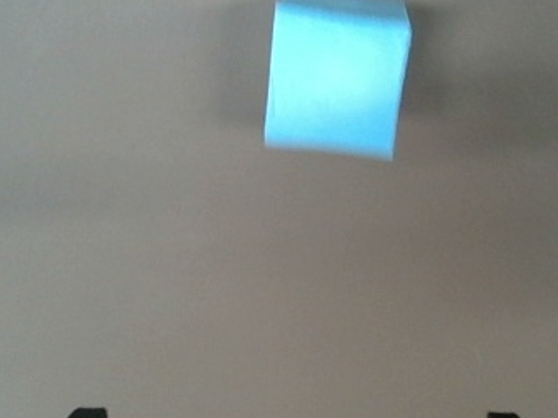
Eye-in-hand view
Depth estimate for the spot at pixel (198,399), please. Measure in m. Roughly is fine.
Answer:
I'd estimate 0.44 meters.
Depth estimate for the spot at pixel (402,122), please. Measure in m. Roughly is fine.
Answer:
I'd estimate 0.34 meters.
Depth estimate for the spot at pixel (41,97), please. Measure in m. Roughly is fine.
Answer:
I'd estimate 0.35 meters.
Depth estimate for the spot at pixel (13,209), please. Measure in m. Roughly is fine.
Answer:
I'd estimate 0.39 meters.
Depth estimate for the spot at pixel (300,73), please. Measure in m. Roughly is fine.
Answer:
I'd estimate 0.28 meters.
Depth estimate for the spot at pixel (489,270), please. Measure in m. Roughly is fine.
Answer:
I'd estimate 0.37 meters.
